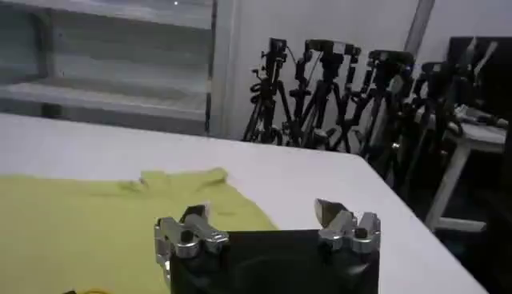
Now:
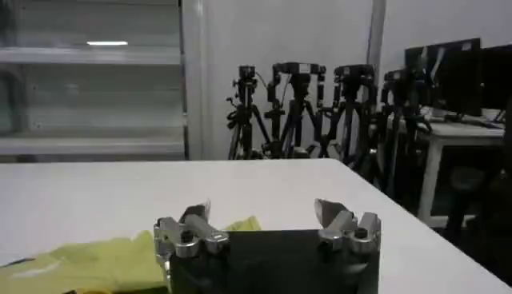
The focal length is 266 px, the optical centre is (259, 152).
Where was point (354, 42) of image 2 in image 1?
[395, 24]
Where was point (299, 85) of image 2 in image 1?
[330, 66]
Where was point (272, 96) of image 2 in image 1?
[300, 73]
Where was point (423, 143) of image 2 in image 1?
[450, 143]
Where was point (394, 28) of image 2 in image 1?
[443, 12]
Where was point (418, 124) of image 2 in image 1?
[449, 123]
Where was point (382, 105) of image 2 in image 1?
[414, 96]
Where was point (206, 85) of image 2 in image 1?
[233, 52]
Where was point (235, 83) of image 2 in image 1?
[264, 55]
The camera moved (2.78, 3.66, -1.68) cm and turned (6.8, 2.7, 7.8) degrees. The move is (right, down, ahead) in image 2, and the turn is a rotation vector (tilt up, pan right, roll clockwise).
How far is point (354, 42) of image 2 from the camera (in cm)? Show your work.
Same point in image 1: (395, 24)
Lens distortion: small
With the camera's turn undone = (395, 24) rotated by (-6.8, -2.7, -7.8) degrees = (358, 48)
Disparity in y = 48 - 42 = 6 px, too small to triangulate
Depth ~ 171.4 cm
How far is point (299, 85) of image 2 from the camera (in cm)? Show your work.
Same point in image 1: (330, 66)
Lens distortion: small
With the camera's turn undone = (330, 66) rotated by (-6.8, -2.7, -7.8) degrees = (305, 93)
Disparity in y = 93 - 85 = 8 px, too small to triangulate
Depth ~ 128.8 cm
